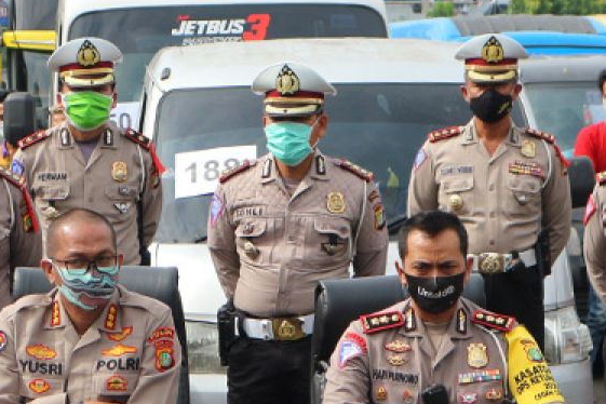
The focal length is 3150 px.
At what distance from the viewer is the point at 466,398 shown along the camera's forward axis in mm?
10497

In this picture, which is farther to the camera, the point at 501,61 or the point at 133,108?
the point at 133,108

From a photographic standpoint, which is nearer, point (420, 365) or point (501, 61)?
point (420, 365)

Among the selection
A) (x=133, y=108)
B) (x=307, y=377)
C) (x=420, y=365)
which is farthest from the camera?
(x=133, y=108)

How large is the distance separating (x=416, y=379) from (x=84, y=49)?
157 inches

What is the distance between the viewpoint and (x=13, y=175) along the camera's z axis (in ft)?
44.6

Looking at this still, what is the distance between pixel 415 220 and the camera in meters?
10.6

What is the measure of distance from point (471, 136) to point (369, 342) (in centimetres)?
358

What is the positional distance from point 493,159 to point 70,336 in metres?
3.88

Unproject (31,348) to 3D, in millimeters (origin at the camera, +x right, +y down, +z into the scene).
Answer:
(-909, 491, 10531)

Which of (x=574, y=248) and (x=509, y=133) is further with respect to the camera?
(x=574, y=248)

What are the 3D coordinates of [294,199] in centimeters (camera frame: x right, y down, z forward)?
(-4, -1, 1308)

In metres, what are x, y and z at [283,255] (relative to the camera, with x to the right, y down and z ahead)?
(-0.08, 0.22, 13.00)

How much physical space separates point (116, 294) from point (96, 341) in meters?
0.17

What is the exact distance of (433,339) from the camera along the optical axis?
10.6 m

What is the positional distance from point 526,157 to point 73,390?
13.3ft

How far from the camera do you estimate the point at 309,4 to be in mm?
20864

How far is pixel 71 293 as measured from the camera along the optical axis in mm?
10334

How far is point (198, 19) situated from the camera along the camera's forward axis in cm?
2107

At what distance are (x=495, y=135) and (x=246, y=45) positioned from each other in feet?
9.38

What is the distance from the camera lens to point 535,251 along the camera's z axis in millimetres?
14005

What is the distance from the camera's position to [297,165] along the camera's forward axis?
13.1m

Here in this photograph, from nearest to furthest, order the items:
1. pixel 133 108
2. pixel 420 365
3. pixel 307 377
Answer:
pixel 420 365 → pixel 307 377 → pixel 133 108
